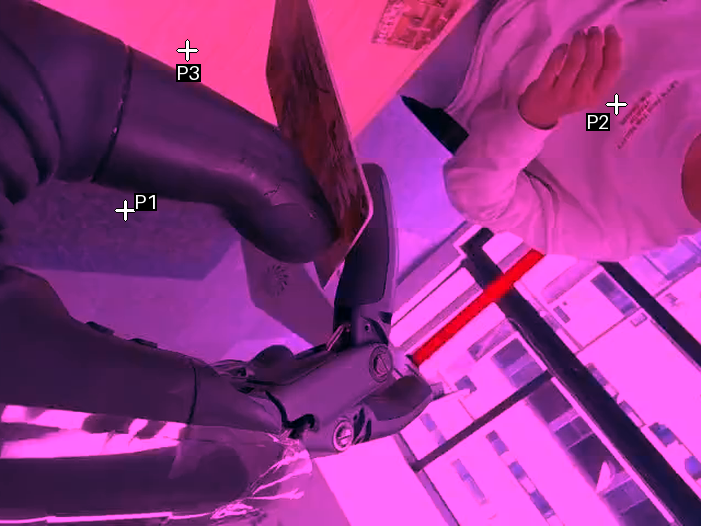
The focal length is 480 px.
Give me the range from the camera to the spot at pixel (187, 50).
42.1 cm
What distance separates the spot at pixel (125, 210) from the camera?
161.0 cm
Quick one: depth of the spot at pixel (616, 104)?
83.0 cm
